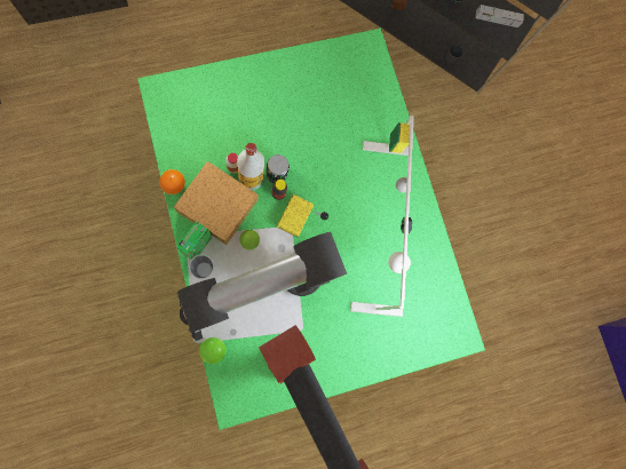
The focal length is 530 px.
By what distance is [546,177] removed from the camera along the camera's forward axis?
2499 mm

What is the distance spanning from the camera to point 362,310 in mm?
1613

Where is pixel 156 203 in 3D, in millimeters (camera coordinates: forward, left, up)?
(2265, 682, 136)

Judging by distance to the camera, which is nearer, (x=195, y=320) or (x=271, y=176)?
(x=195, y=320)

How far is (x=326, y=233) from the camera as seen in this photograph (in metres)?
1.221

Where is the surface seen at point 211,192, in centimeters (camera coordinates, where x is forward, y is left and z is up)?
(154.5, 30.2, 12.3)

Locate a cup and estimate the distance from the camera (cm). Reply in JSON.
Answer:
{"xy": [201, 267], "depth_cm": 158.3}

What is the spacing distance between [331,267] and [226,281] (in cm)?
26.4

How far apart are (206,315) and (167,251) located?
3.485 feet

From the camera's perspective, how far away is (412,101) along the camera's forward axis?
248.4cm

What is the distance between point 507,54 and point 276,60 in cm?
107.8

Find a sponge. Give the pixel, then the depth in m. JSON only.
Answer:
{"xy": [295, 215], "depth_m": 1.613}

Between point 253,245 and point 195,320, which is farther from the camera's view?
point 253,245

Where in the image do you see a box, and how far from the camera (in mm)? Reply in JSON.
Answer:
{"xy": [216, 203], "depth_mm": 1542}

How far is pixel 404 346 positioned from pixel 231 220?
2.120 ft

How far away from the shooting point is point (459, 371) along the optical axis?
2.303 m

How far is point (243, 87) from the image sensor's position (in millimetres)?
1696

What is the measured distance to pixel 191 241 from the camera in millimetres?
1432

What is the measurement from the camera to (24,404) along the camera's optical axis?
2.077 m
